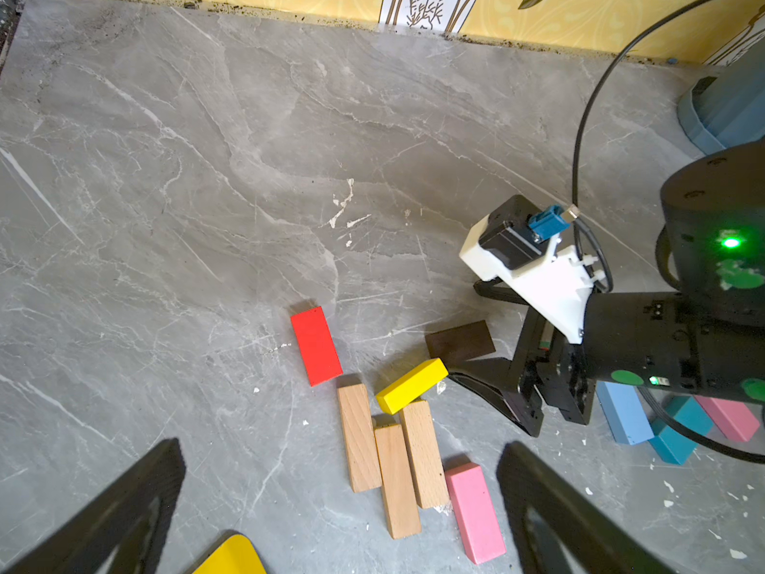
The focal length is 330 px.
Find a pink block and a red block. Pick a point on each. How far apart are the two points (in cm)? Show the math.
Pink block: pixel (474, 512), depth ≈ 26.5 cm
Red block: pixel (316, 346), depth ≈ 28.7 cm
Difference across the image ≈ 17.9 cm
Depth difference = 28.7 - 26.5 = 2.2 cm
Straight-line distance = sqrt(difference across the image^2 + depth difference^2) = sqrt(17.9^2 + 2.2^2) = 18.0 cm
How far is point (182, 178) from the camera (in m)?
0.33
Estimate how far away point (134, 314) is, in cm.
28.8
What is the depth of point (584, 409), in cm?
20.8
